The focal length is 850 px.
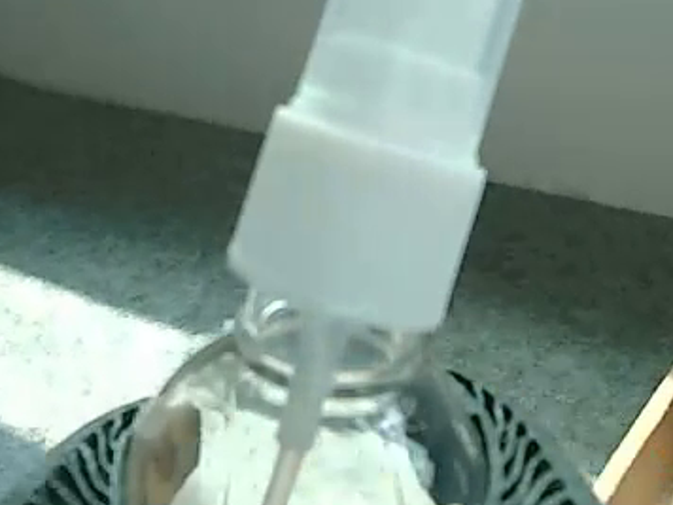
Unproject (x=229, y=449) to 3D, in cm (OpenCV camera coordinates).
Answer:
(-1.2, 2.3, 9.9)

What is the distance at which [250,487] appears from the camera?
0.323 feet

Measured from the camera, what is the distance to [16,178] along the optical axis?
1.705 ft

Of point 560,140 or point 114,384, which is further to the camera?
point 560,140

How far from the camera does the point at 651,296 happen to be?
0.374m

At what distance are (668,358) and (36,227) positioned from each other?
0.331 meters

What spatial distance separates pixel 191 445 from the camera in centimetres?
10.1

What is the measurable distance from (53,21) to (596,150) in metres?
0.373

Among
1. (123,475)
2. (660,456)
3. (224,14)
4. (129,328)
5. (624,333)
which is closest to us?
(123,475)

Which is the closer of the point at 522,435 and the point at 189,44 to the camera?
the point at 522,435

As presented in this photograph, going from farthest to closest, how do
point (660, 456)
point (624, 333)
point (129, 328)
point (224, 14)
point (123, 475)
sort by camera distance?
point (224, 14) > point (129, 328) > point (624, 333) > point (660, 456) > point (123, 475)

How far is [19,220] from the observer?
0.483 meters

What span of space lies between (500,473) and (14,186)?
1.544 ft

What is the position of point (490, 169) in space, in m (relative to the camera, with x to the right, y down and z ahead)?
(0.083, -0.045, 0.457)

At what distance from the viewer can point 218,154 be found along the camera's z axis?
51.6cm

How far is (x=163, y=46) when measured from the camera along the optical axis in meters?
0.535

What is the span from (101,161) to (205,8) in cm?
11.4

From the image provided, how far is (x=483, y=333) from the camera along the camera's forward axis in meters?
0.367

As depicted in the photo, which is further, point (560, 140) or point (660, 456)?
point (560, 140)

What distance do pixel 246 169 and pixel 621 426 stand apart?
267 mm

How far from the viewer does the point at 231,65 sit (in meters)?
0.514

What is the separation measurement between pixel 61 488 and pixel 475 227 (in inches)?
13.80

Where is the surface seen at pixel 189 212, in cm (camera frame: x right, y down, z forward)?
(-8.1, -2.2, 46.9)
